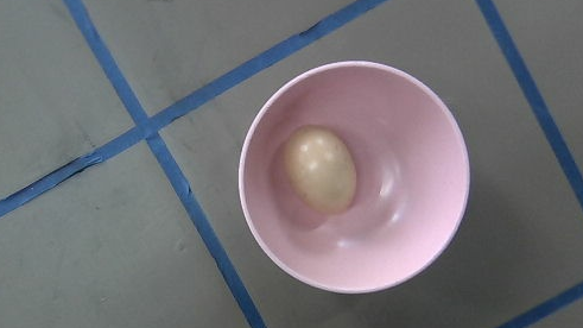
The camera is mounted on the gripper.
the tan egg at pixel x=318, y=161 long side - 5.8cm.
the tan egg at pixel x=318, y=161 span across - 4.0cm.
